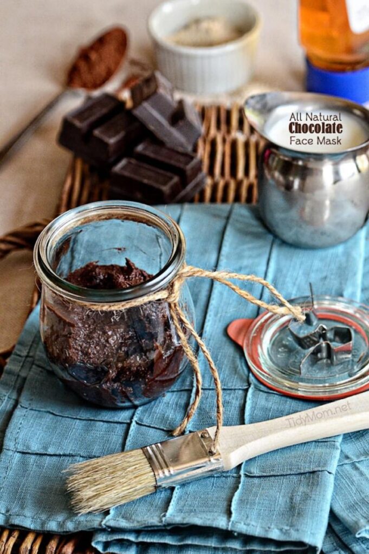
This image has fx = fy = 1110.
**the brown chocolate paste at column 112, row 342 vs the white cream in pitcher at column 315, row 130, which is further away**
The white cream in pitcher.

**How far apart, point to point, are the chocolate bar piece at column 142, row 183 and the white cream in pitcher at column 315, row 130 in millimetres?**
115 millimetres.

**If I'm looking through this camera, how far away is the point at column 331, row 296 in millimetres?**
566 millimetres.

